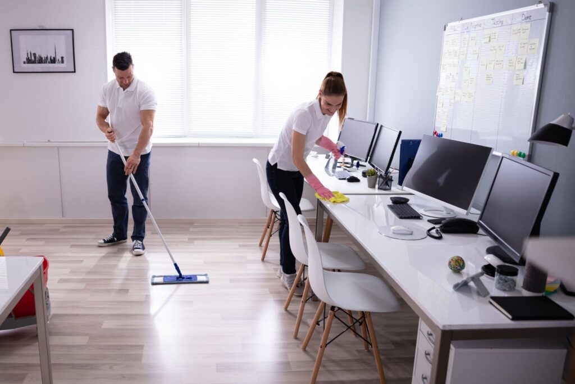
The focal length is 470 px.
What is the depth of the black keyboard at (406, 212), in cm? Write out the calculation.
Opposite edges: (387, 204), (421, 218)
Real span ≈ 20.6 cm
Span in the image = √((421 − 387)² + (218 − 204)²) = 37 px
Depth = focal length × real span / span in the image = 470 × 20.6 / 37 = 261.7 cm
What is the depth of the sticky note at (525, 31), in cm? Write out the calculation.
Opposite edges: (525, 22), (524, 39)
Real span ≈ 8.9 cm
Span in the image = √((525 − 524)² + (39 − 22)²) = 17 px
Depth = focal length × real span / span in the image = 470 × 8.9 / 17 = 246.1 cm
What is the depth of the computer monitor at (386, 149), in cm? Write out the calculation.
Opposite edges: (391, 128), (376, 170)
Real span ≈ 32.7 cm
Span in the image = √((391 − 376)² + (170 − 128)²) = 45 px
Depth = focal length × real span / span in the image = 470 × 32.7 / 45 = 341.5 cm
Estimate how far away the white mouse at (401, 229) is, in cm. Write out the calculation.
Opposite edges: (390, 229), (412, 231)
Real span ≈ 10.9 cm
Span in the image = √((412 − 390)² + (231 − 229)²) = 22 px
Depth = focal length × real span / span in the image = 470 × 10.9 / 22 = 232.9 cm
